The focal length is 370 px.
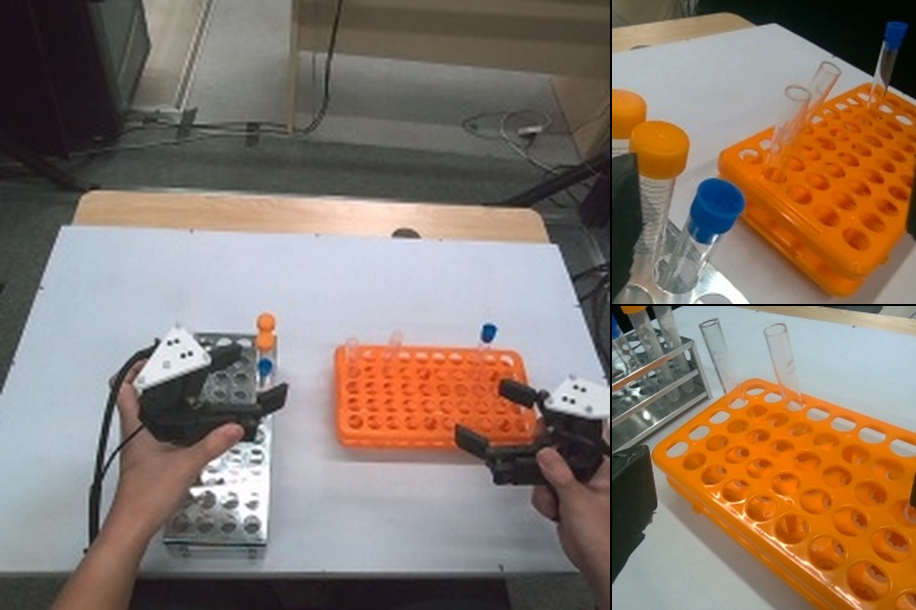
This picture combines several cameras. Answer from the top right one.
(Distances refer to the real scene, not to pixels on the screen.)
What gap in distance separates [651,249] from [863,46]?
1.159 metres

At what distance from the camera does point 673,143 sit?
0.410 feet

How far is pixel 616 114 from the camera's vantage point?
0.132m

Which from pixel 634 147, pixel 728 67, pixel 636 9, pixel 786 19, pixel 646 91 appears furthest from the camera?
pixel 636 9

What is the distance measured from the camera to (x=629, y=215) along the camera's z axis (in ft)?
0.265

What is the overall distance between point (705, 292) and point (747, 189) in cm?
10.6

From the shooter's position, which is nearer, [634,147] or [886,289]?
[634,147]

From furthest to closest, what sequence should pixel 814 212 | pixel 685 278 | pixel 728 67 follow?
pixel 728 67, pixel 814 212, pixel 685 278

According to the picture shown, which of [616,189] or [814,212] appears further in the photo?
[814,212]

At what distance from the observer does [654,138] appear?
0.124 meters

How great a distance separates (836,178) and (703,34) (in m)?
0.404

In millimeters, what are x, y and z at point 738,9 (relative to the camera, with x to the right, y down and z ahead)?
(-100, -554, 1439)

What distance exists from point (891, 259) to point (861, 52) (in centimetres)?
101.4

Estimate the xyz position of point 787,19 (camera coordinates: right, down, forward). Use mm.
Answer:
(84, -487, 1374)

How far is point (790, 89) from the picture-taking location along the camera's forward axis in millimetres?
207

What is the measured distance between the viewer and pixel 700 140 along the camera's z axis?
338mm

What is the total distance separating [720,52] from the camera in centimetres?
49.6

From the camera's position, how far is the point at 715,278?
15.0cm

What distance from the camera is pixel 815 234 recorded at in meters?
0.219

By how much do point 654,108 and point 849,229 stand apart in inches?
8.93

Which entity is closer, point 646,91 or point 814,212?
point 814,212

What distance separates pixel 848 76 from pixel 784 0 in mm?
943

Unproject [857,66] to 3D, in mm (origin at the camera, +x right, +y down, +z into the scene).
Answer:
(302, -277, 1221)
